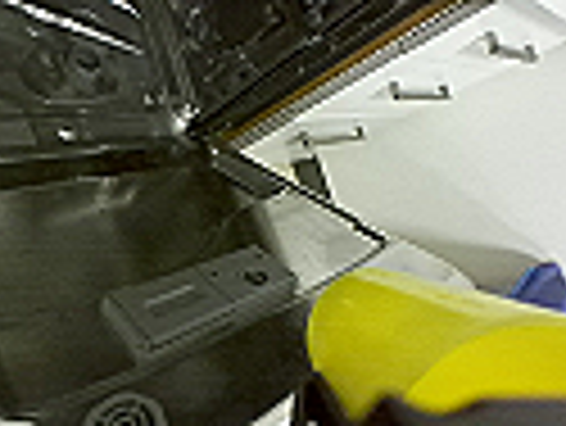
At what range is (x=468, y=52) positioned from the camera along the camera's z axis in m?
0.708

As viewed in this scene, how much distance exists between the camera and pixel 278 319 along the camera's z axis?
386mm

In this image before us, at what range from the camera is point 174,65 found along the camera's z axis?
0.871 m

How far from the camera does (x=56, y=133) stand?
70.9 centimetres

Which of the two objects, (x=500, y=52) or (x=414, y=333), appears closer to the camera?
(x=414, y=333)

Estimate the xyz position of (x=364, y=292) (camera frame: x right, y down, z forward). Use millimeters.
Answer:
(35, 34, 180)

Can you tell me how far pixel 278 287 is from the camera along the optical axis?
430 mm

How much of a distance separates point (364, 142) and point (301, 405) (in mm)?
1070

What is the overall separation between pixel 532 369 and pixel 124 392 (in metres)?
0.242

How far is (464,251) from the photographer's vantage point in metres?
1.050

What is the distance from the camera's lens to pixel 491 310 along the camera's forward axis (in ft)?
0.451

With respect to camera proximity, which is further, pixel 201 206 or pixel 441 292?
pixel 201 206

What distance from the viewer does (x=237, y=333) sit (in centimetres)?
35.7

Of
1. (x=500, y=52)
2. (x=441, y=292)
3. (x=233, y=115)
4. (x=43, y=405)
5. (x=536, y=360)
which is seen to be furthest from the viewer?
(x=233, y=115)

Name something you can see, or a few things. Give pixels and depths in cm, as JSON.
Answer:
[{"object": "yellow bowl", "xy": [464, 351], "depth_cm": 12.7}]

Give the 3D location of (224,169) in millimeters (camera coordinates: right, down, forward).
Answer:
(-112, -82, 774)

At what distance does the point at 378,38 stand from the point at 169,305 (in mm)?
479

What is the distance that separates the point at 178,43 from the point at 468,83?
0.642 m
